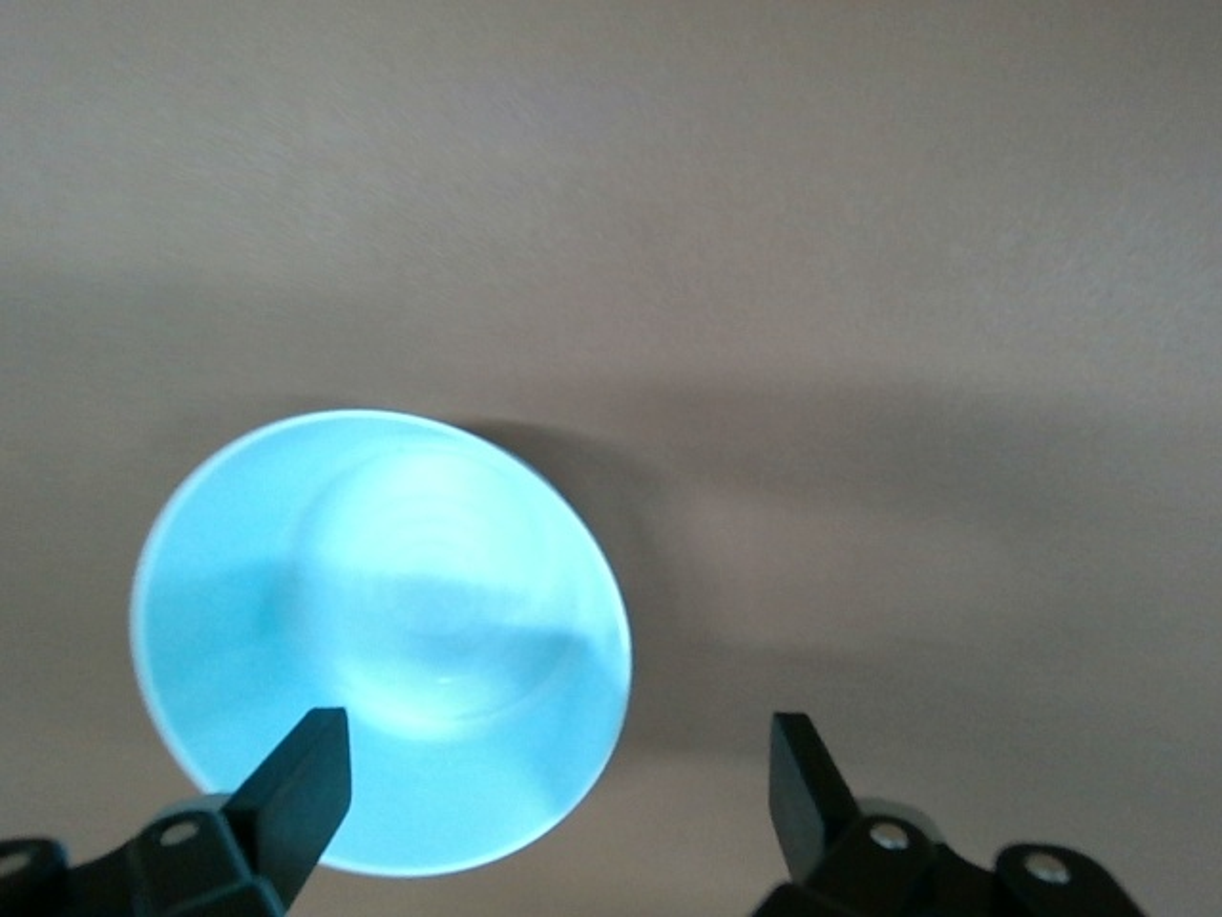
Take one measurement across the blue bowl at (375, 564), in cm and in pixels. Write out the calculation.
Actual span ≈ 12.1 cm
Opposite edges: (165, 506), (600, 769)
Span in pixels = √((600 - 165)² + (769 - 506)²) = 508 px
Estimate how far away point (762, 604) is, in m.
0.213
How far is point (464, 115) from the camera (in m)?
0.190
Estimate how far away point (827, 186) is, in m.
0.190
